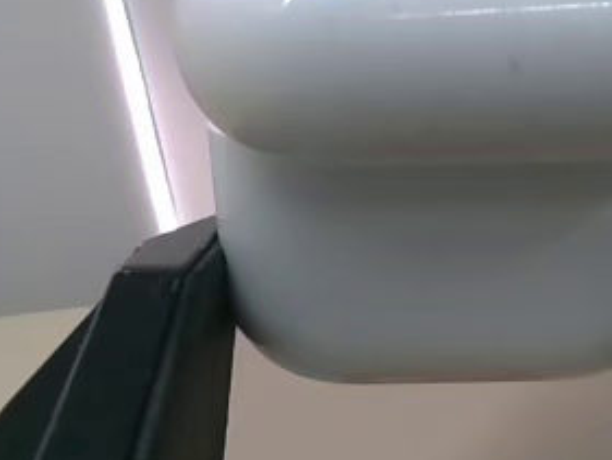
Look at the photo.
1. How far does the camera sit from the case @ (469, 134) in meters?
0.072 m
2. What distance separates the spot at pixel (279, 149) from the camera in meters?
0.076 m
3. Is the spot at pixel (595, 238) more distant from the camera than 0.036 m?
yes
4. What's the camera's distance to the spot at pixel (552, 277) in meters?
0.085 m
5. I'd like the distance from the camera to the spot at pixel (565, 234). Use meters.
0.083 m
